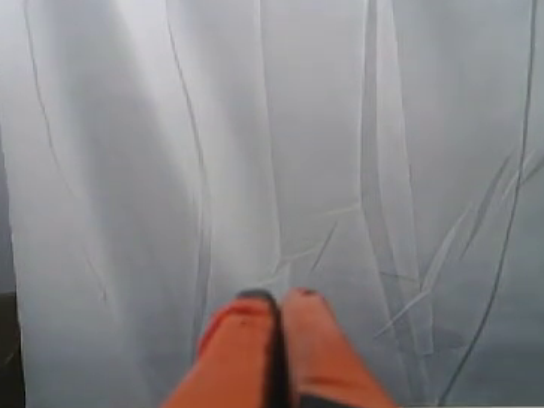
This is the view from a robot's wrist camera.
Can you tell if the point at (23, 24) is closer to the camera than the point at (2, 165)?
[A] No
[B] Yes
B

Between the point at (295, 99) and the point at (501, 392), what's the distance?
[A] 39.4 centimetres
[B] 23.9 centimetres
A

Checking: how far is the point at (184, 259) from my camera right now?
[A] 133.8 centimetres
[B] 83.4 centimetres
B

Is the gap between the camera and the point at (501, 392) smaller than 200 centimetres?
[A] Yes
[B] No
A

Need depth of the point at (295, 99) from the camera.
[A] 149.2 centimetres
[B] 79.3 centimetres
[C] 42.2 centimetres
B

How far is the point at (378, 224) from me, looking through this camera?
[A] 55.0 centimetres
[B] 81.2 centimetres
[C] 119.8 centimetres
B

